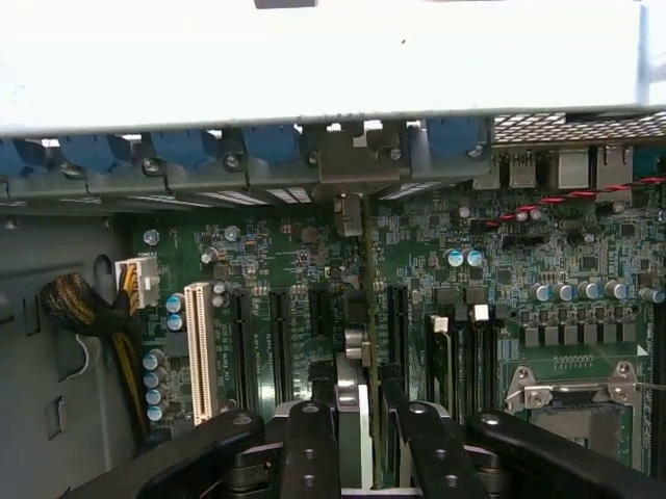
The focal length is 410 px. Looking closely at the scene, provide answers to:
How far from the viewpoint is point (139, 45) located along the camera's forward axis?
0.198ft

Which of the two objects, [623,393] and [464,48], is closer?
[464,48]

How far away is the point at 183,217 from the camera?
0.690 feet

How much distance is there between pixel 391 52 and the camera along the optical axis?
0.202 ft

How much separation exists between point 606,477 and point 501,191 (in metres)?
0.158

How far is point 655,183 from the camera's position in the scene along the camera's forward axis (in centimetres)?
21.4

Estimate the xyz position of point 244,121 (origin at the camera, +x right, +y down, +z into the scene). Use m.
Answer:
(-0.013, -0.020, 0.063)

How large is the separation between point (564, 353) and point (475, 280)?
64mm

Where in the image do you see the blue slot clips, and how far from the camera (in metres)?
(260, 140), 0.090 metres

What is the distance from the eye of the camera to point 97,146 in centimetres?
8.9

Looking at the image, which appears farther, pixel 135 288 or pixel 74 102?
pixel 135 288

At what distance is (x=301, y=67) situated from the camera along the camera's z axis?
0.061 m

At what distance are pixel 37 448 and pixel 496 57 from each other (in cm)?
18.8

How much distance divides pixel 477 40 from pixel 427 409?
0.088 metres

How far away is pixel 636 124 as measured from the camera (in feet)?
0.490

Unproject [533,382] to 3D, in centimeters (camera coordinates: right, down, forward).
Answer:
(10.9, 6.9, 21.9)

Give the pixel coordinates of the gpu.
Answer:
[354, 390]

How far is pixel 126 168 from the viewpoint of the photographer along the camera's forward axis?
0.332 feet
